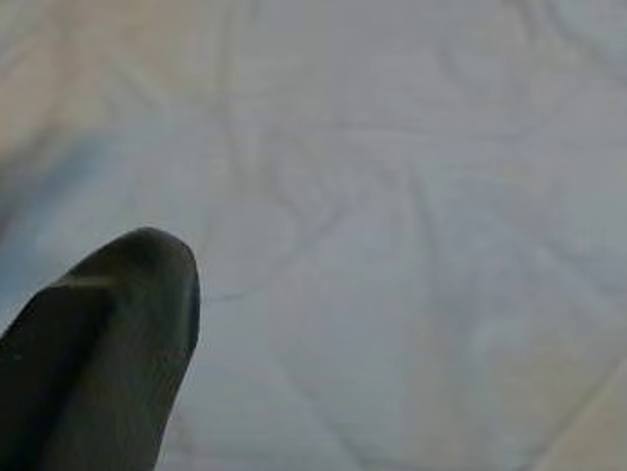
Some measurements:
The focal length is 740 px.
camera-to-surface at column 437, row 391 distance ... 272 millimeters
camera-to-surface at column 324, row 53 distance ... 410 millimeters
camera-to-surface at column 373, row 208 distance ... 323 millimeters
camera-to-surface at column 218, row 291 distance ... 307 millimeters
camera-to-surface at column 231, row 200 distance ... 339 millimeters
